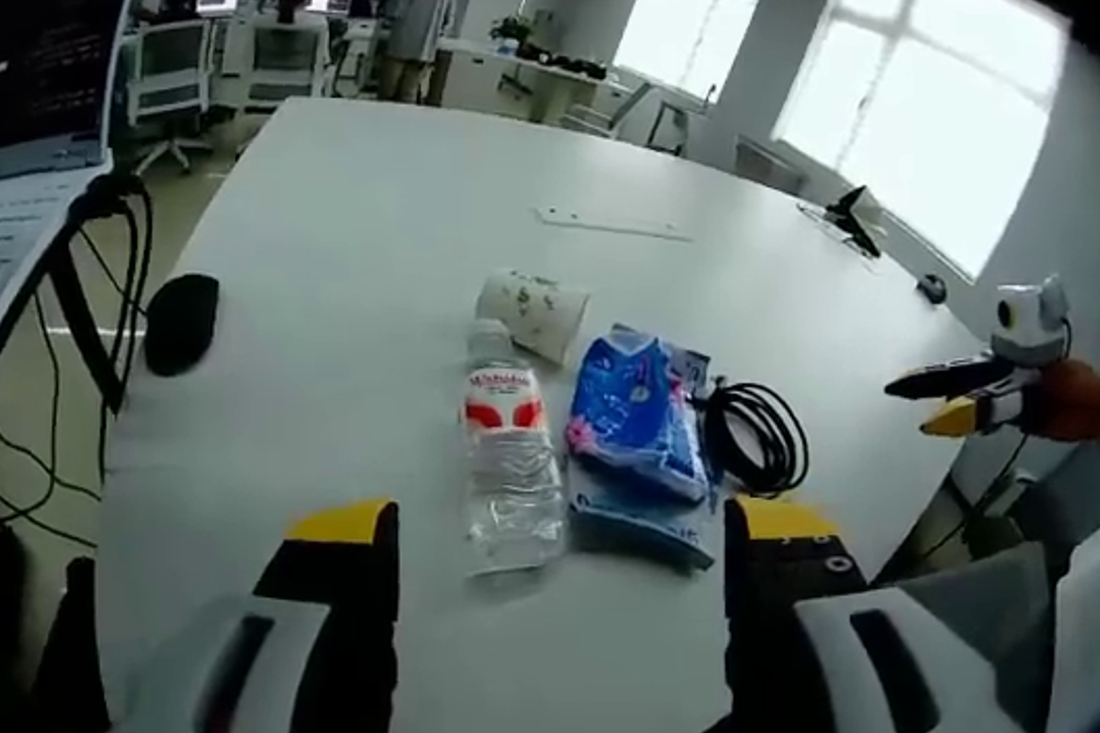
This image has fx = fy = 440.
1. Would the bottle @ [515, 490] need a longer hook than the paper cup to pull it in to the camera? Return JSON.
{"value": "no"}
2. If a ripple spread out evenly in all directions from the camera, which object would it pass second, the bottle @ [515, 490] or the paper cup? Return JSON.
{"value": "the paper cup"}
